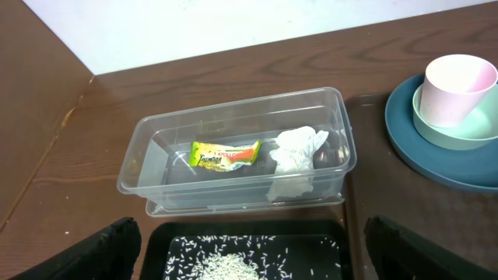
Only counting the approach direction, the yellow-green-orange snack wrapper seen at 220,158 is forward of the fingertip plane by 29.8 centimeters.
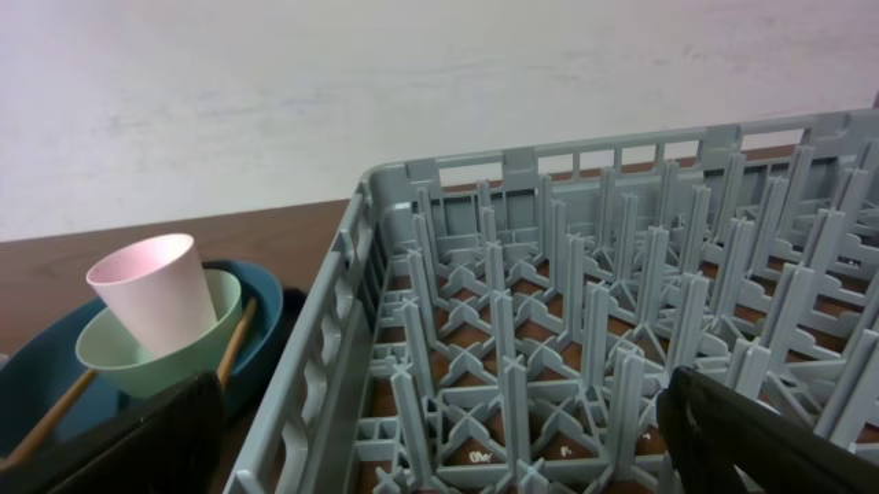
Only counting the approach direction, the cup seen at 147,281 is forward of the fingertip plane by 20.0 centimeters.
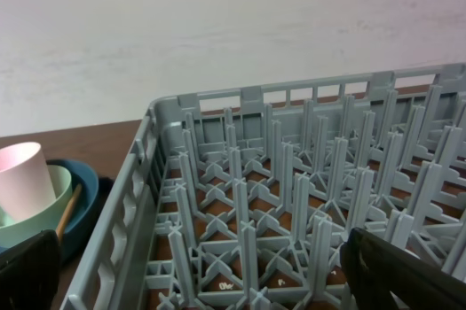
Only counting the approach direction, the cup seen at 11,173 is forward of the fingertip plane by 20.0 centimeters.
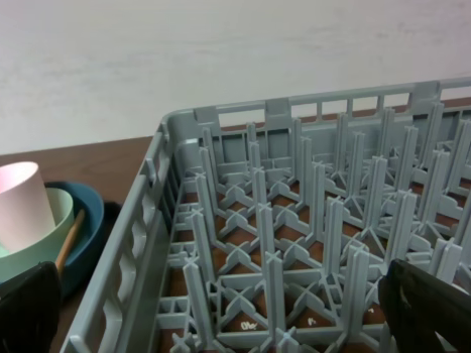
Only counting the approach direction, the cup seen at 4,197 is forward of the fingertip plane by 20.0 centimeters.
